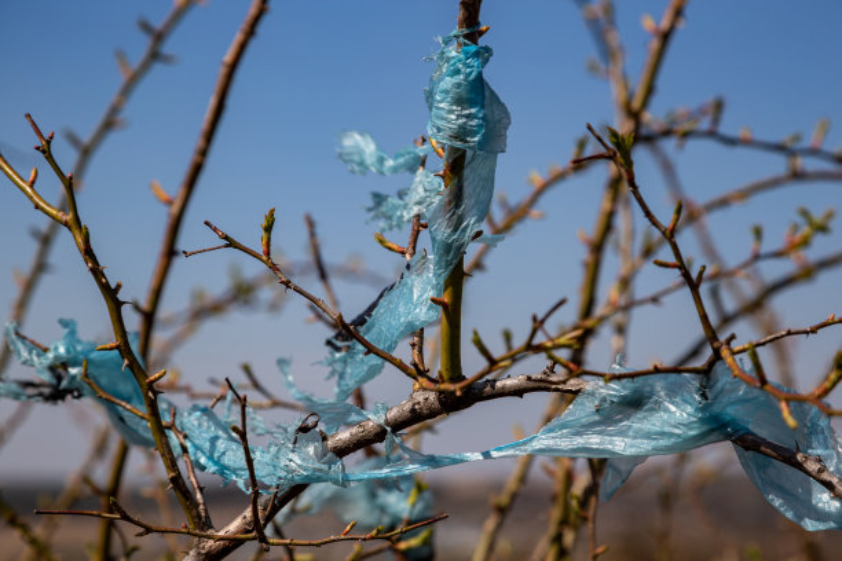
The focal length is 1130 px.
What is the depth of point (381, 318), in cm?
45.7
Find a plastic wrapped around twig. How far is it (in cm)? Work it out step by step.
Pixel: (465, 99)
Opposite edges: (447, 36), (479, 150)
Size in the image = sqrt((479 - 447)^2 + (150 - 36)^2) = 118 px
Actual size ≈ 4.4 cm
Depth = focal length * actual size / size in the image = 1130 * 4.4 / 118 = 42.1 cm
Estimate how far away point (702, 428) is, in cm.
43.4
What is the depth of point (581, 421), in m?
0.446
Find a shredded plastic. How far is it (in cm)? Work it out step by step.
Pixel: (447, 219)
Opposite edges: (340, 400), (486, 48)
Size in the image = sqrt((486 - 340)^2 + (400 - 48)^2) = 381 px
Actual size ≈ 14.5 cm
Depth = focal length * actual size / size in the image = 1130 * 14.5 / 381 = 43.0 cm
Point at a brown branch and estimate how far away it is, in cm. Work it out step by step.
Pixel: (117, 327)
Opposite edges: (26, 116), (197, 523)
Size in the image = sqrt((197 - 26)^2 + (523 - 116)^2) = 441 px
Actual size ≈ 17.3 cm
Depth = focal length * actual size / size in the image = 1130 * 17.3 / 441 = 44.3 cm
